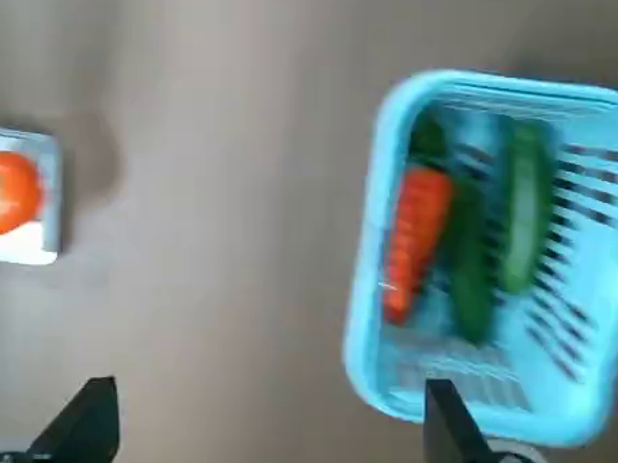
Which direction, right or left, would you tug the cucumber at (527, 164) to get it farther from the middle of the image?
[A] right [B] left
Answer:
A
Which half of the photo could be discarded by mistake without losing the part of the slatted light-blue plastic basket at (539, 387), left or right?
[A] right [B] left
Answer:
B
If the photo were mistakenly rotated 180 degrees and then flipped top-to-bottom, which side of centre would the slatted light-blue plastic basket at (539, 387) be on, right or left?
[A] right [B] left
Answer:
B
